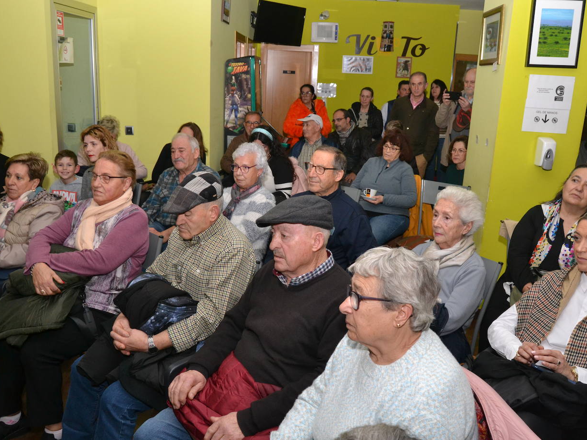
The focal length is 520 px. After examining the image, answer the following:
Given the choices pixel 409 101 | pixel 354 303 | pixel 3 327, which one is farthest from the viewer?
pixel 409 101

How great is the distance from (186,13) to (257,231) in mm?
3486

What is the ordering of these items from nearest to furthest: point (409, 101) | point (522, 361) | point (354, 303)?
point (354, 303) < point (522, 361) < point (409, 101)

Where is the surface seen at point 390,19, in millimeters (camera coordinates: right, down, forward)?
(1678, -3469, 9053)

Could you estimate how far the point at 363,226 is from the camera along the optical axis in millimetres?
2935

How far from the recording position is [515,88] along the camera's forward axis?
3980 millimetres

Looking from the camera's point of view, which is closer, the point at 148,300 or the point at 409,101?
the point at 148,300

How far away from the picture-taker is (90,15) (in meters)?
5.52

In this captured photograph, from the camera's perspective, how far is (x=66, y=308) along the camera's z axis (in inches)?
97.5

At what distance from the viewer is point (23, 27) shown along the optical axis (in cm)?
469

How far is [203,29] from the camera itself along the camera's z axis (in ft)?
18.4

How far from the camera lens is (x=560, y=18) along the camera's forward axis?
3847 mm

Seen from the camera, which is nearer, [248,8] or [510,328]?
[510,328]

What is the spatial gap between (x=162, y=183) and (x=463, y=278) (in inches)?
99.2

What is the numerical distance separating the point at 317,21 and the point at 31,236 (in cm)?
727

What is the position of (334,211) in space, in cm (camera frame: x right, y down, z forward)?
(24, -5, 303)

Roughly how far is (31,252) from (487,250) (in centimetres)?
336

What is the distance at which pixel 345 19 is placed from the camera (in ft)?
29.6

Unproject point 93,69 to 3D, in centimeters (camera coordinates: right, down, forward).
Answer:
(-219, -165, 570)

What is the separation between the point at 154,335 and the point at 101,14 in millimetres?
4686

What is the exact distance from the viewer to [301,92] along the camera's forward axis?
7459 mm

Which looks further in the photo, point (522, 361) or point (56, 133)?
point (56, 133)

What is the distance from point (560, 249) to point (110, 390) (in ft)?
7.83
